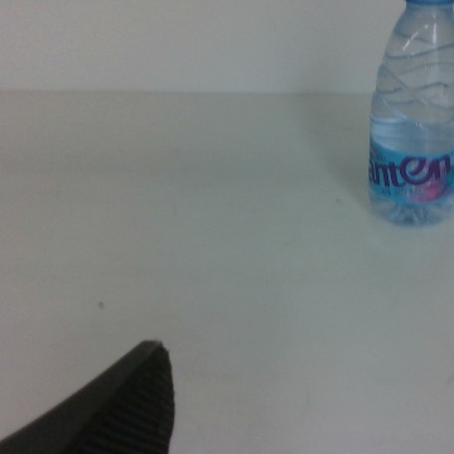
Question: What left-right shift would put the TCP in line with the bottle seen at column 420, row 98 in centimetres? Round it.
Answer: right: 6

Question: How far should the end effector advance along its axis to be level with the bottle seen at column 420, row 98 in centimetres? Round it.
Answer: 26

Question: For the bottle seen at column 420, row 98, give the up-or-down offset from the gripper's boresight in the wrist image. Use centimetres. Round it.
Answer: up: 2

